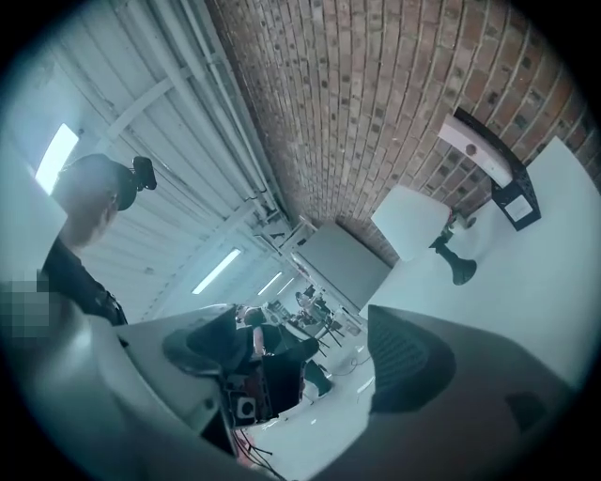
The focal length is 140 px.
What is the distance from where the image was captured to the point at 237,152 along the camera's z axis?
126.8 cm

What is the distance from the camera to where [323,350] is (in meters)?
2.67

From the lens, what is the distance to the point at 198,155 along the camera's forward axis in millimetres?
1232

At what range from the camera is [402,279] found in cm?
72.9

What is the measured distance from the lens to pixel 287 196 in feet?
6.83

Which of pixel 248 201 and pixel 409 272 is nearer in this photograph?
pixel 409 272

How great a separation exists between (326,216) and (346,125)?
3.551ft

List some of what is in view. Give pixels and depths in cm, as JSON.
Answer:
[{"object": "lamp", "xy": [413, 221], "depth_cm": 30.0}]

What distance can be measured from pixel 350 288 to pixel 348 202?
2.397ft

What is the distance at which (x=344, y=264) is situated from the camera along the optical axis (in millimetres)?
1238

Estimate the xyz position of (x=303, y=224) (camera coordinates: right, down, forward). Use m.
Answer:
(0.048, -0.232, 2.071)

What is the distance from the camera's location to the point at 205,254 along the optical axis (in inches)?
80.40

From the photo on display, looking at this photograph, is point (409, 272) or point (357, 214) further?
point (357, 214)

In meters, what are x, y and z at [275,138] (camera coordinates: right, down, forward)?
(-0.223, -0.911, 1.110)

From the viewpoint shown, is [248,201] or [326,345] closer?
[248,201]

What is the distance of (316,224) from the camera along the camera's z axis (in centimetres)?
208.0

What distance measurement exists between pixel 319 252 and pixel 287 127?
3.505ft

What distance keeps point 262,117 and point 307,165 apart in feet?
1.92
